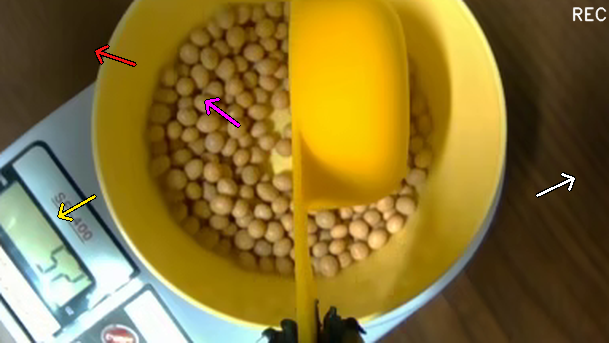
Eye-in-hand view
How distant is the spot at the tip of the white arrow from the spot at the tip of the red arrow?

Best guess: 223 millimeters.

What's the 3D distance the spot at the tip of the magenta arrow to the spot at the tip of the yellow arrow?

I'd say 84 millimeters.

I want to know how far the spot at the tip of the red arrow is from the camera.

Estimated at 231 millimeters.

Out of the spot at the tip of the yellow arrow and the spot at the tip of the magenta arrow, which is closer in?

The spot at the tip of the magenta arrow, by the look of it.

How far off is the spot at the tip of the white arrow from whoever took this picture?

Depth: 236 millimeters.

